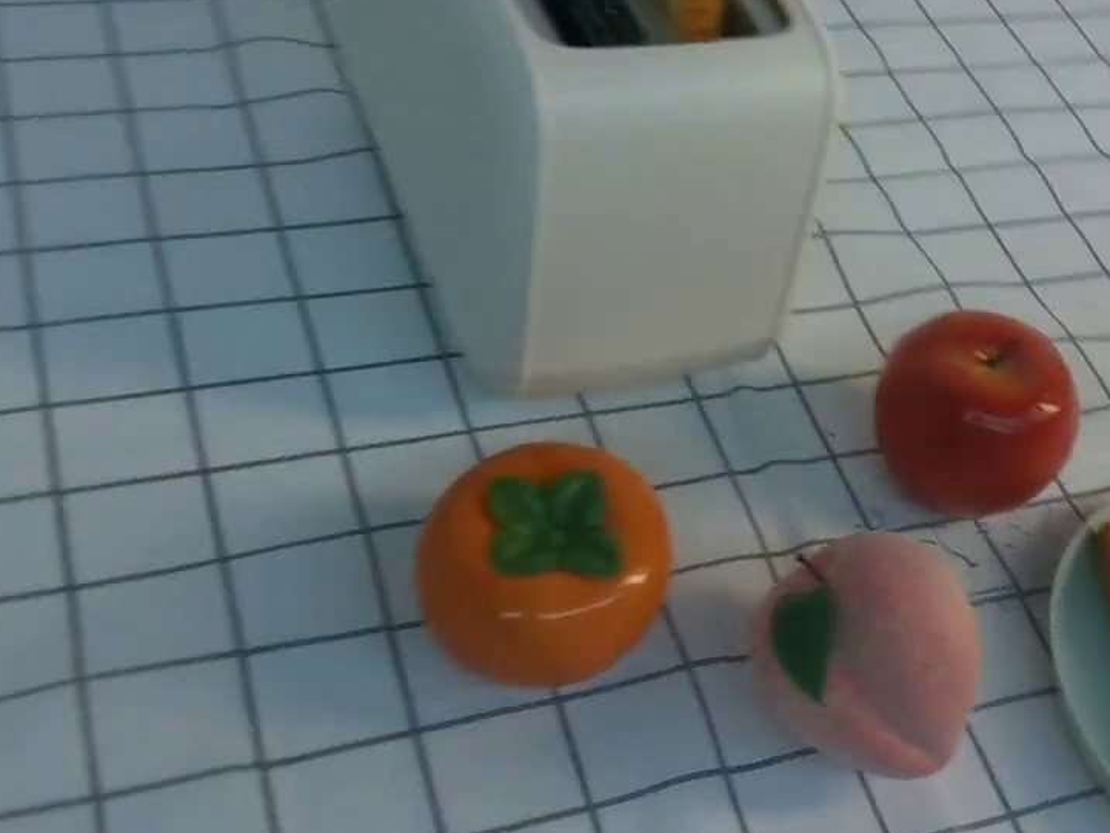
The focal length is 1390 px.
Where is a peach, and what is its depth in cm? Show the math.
Pixel: (869, 638)
Edge pixels: (758, 610), (977, 686)
Size in pixels = √((977 - 758)² + (686 - 610)²) = 232 px
True size ≈ 7.6 cm
Depth = focal length × true size / size in pixels = 1390 × 7.6 / 232 = 45.5 cm
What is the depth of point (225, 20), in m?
0.669
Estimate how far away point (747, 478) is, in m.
0.564
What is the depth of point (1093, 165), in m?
0.772
